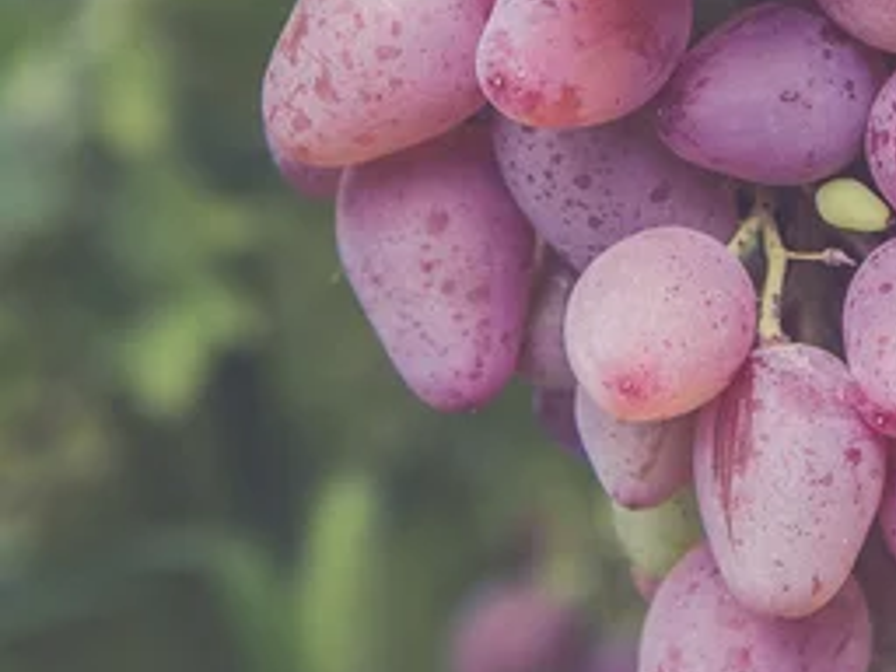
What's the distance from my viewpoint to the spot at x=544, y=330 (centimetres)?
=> 43.6
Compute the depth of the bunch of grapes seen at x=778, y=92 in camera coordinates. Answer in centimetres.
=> 40.3
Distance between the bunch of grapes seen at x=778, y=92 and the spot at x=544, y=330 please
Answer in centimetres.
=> 5.1
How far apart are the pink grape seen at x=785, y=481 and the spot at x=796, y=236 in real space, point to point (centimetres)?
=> 3.7
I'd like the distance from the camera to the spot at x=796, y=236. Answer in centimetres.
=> 42.4
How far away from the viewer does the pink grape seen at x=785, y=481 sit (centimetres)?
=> 39.7
